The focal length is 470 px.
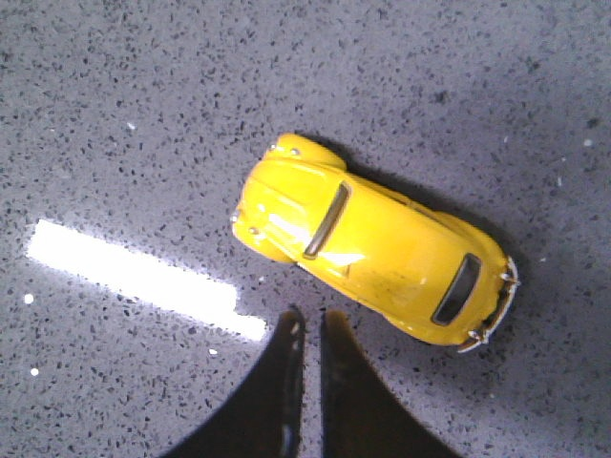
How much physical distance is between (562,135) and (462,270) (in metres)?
0.078

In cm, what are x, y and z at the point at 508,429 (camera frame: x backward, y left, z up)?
(-18.6, -7.9, -8.3)

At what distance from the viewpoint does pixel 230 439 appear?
0.214ft

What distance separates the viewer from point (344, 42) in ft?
0.644

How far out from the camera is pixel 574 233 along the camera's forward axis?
0.613ft

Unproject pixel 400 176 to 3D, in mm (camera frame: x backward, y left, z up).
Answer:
(-194, -38, 17)

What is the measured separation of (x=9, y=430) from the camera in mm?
203

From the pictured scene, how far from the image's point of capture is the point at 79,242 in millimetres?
203

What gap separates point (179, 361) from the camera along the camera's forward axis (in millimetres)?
198

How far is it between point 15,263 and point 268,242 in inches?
4.56

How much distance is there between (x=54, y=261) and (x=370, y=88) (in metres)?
0.154

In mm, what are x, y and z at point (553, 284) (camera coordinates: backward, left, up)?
(-187, -97, -26)

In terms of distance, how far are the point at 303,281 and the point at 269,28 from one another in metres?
0.108

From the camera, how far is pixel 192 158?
200 millimetres

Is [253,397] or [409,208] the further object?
[409,208]

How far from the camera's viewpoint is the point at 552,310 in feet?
0.612

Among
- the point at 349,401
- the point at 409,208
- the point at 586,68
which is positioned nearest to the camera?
the point at 349,401

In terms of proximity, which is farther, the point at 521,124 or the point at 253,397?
the point at 521,124

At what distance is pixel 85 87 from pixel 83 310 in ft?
0.316

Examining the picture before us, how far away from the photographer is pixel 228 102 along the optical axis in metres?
0.200

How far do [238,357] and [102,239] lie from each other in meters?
0.077

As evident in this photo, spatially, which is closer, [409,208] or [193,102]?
[409,208]

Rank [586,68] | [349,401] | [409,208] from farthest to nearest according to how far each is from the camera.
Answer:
[586,68], [409,208], [349,401]
